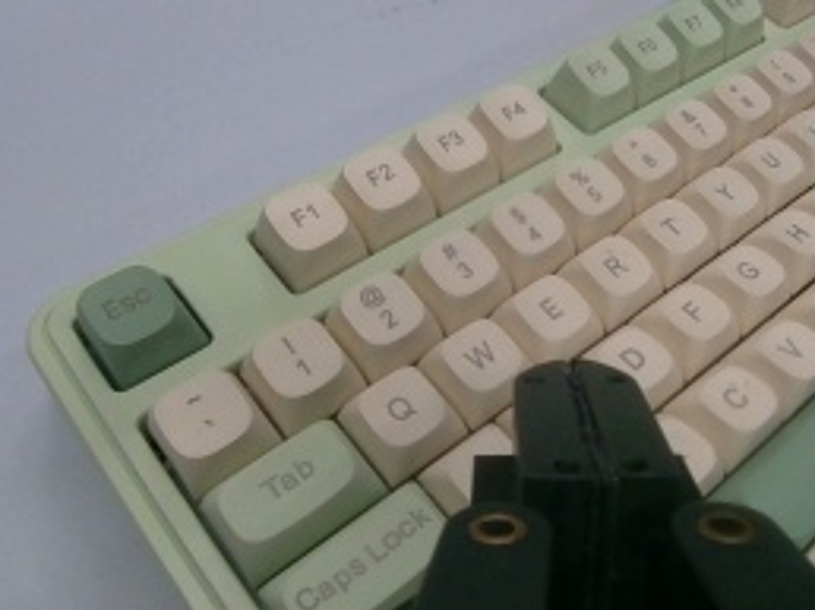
Question: What would you say the width of the green Esc key is?
1. 7.0 cm
2. 1.9 cm
3. 3.6 cm
Answer: 2

Question: Next, the distance between the keyboard at (803, 207) and the green Esc key at (140, 323).
1. 30.5 cm
2. 62.2 cm
3. 15.0 cm
4. 7.4 cm
Answer: 3

Question: Which one's nearer, the green Esc key or the keyboard?
1. the keyboard
2. the green Esc key
Answer: 2

